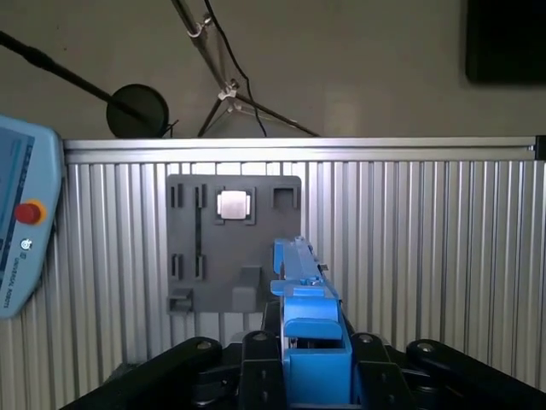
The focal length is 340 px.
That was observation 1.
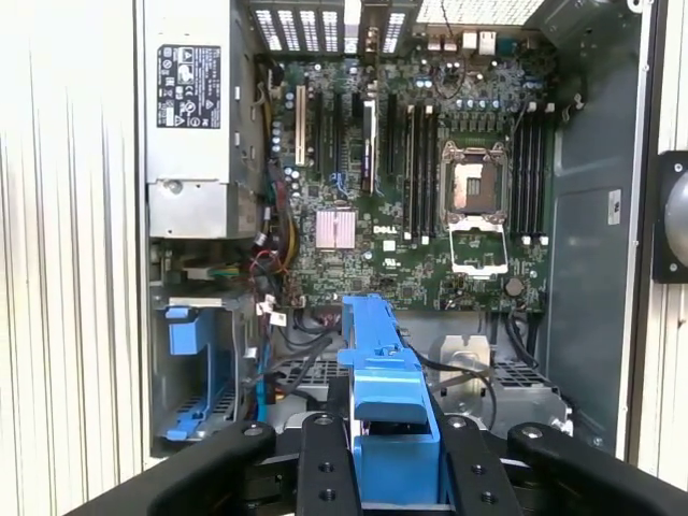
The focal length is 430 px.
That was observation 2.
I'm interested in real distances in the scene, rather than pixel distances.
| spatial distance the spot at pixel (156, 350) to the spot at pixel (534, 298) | 0.417 meters. |
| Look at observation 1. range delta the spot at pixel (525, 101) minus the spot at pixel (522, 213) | 0.806 meters. |
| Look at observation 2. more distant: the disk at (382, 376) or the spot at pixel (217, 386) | The spot at pixel (217, 386). |
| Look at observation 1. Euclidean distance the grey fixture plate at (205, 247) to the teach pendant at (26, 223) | 0.253 meters. |
